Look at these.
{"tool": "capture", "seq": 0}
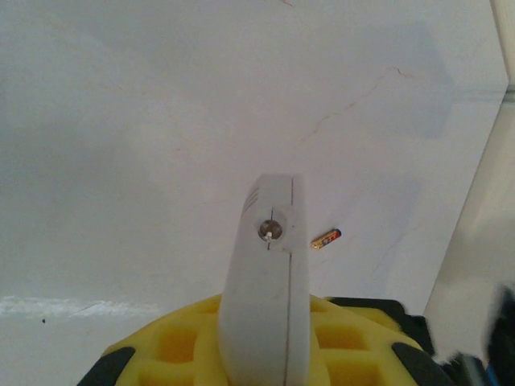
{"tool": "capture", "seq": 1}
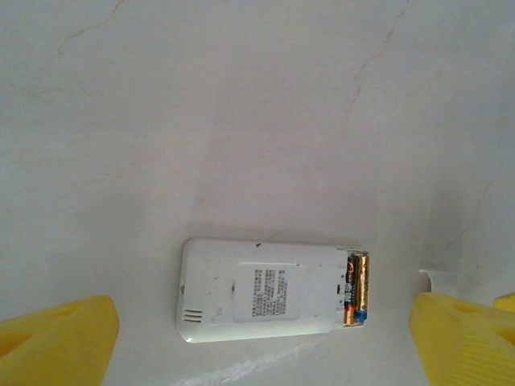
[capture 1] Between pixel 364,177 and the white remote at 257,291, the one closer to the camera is the white remote at 257,291.
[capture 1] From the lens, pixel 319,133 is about 22 cm away.
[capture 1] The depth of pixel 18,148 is 15 cm.
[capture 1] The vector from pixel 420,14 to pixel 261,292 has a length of 26 cm.
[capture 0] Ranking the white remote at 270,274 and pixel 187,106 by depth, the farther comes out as pixel 187,106.
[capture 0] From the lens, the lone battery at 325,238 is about 35 cm away.
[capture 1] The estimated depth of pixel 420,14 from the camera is 27 cm.
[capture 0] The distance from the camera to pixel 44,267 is 18 cm.
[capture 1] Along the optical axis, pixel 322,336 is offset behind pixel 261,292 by 4 cm.
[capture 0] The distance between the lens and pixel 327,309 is 8 cm.
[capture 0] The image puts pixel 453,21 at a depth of 44 cm.
